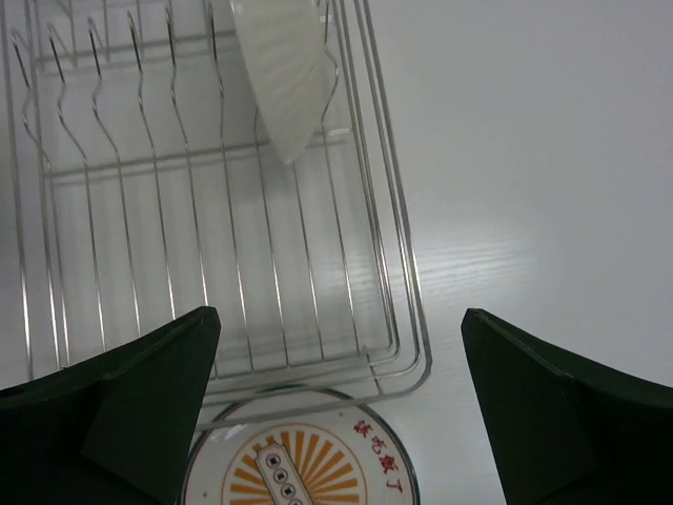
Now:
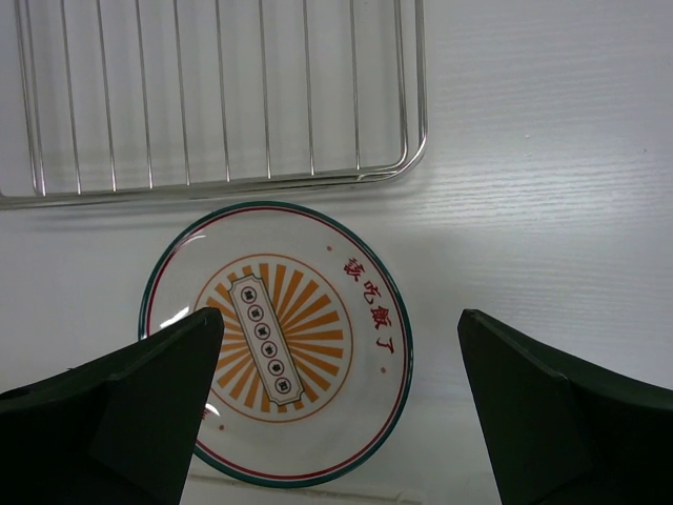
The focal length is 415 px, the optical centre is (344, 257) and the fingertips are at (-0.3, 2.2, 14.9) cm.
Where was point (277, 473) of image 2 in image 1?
out of view
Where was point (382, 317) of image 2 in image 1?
[389, 463]
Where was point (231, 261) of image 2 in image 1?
[255, 434]
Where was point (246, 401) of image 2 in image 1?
out of view
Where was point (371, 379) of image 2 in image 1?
out of view
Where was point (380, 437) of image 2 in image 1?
out of view
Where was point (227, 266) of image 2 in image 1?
[252, 439]
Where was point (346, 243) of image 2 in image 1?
[355, 409]
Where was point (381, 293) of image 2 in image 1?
[386, 444]
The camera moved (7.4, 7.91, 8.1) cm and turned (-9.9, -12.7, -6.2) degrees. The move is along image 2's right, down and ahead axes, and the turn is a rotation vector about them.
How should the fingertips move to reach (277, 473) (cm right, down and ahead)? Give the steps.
In image 1: out of view, so can't triangulate
Depth: about 28.9 cm
Right of the camera: about -4.7 cm
Down from the camera: about 15.2 cm
From the fingertips = (right, down, depth) - fingertips = (-4.7, 15.2, 28.9) - (-0.3, 2.2, 14.9) = (-4.4, 13.0, 14.0) cm
Is that point where the fingertips would close? no
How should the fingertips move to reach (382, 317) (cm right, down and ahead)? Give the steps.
In image 1: (389, 463)
Lens distortion: small
With the camera's turn undone = (389, 463) rotated by (9.9, 12.7, 6.2) degrees = (461, 395)
Shift in x = 461 - 382 = 79 px
Pixels from centre = 461 - 344 = 117 px
Depth = (focal length * move right - pixels from centre * move ahead) / shift = (415 * 7.4 - 117 * 8.1) / 79 = (3071 - 947.7) / 79 = 2123.3 / 79 = 26.9 cm
Right of the camera = (x - centre x) * depth / focal length = (382 - 344) * 26.9 / 415 = 2.5 cm
Down from the camera = (y - centre y) * depth / focal length = (317 - 257) * 26.9 / 415 = 3.9 cm
From the fingertips = (right, down, depth) - fingertips = (2.5, 3.9, 26.9) - (-0.3, 2.2, 14.9) = (2.8, 1.7, 12.0) cm
Is that point where the fingertips would close? no
